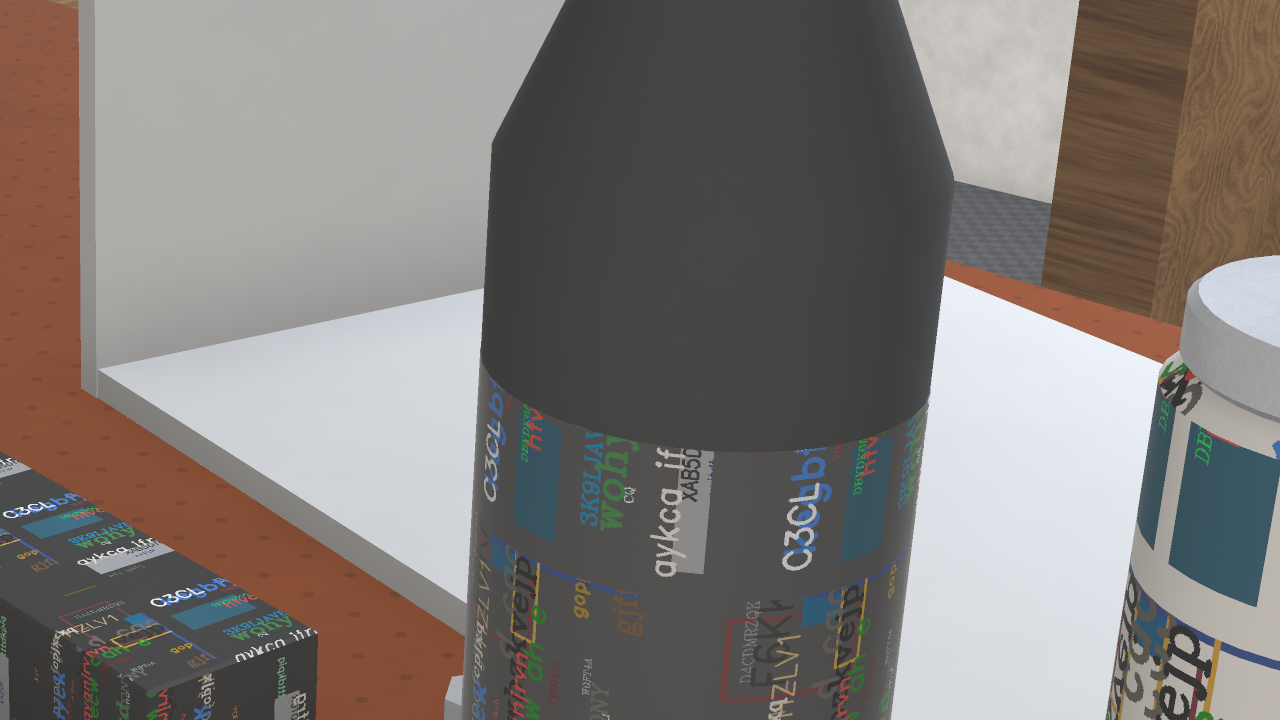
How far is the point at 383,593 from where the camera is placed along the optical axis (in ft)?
2.231

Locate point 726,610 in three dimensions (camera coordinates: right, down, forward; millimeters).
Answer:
(14, 40, 412)

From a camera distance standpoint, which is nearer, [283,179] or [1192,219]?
[283,179]

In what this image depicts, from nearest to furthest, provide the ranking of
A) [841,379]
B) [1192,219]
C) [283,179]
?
[841,379] → [283,179] → [1192,219]

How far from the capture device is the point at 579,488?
410 millimetres

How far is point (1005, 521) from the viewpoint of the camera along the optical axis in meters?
0.729

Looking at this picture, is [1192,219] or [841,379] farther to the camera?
[1192,219]

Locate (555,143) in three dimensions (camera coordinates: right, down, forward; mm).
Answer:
(-13, -34, 400)

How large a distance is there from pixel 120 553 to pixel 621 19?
0.842ft

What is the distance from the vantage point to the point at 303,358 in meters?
0.806

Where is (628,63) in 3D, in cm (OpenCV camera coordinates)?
(-0.2, -4.5, 39.4)

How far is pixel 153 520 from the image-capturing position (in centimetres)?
71.1

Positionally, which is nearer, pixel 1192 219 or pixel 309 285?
pixel 309 285

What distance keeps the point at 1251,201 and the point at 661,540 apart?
1.535 metres

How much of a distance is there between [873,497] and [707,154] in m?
0.066

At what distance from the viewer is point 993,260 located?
132.57 inches

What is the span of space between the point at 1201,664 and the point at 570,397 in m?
0.176

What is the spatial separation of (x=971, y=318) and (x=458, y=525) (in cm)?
25.3

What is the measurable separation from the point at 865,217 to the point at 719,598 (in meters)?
0.065

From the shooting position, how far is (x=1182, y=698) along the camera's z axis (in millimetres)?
525

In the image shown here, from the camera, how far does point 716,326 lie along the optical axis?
39.4 cm

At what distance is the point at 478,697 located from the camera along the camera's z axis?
44.2 cm

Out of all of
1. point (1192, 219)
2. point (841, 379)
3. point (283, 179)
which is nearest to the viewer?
point (841, 379)
